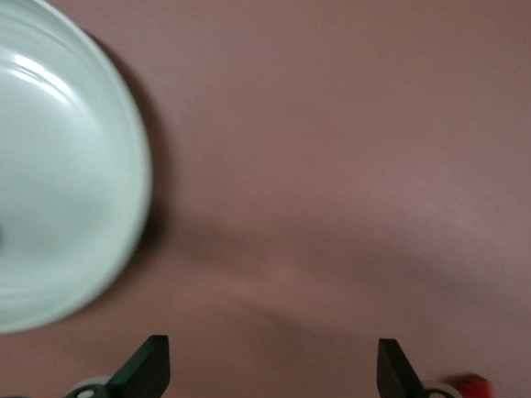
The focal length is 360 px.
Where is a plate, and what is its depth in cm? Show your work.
Position in the image: (76, 165)
Edges: (75, 26), (75, 310)
Size in the image = 310 - 26 = 284 px
True size ~ 15.8 cm
Depth = focal length * true size / size in the image = 360 * 15.8 / 284 = 20.0 cm
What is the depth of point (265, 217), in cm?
23.8
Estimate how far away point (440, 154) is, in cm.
24.1
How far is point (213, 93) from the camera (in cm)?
22.1
